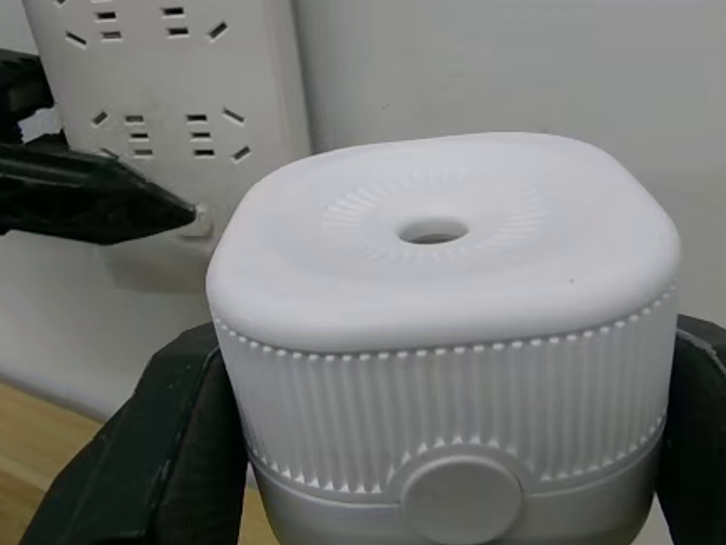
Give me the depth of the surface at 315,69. Approximately 25.4 centimeters.
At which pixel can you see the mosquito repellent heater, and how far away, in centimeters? 447,363, 6.5 centimeters
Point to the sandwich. This image doesn't seem to have a sandwich in it.
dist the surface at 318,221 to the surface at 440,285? Approximately 2.6 centimeters.
